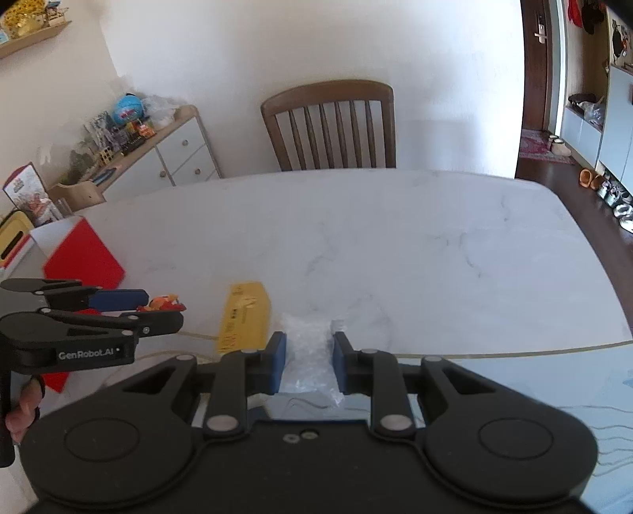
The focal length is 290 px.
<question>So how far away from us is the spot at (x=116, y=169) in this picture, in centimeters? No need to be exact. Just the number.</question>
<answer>73</answer>
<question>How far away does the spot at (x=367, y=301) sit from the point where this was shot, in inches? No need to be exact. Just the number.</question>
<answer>10</answer>
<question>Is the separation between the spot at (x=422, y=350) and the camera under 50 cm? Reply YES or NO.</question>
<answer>YES</answer>
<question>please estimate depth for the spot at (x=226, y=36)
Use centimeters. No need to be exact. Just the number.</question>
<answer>79</answer>
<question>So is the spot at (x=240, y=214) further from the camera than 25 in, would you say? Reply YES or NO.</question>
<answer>NO</answer>
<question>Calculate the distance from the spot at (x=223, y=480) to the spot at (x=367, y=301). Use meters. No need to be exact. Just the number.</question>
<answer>0.23</answer>
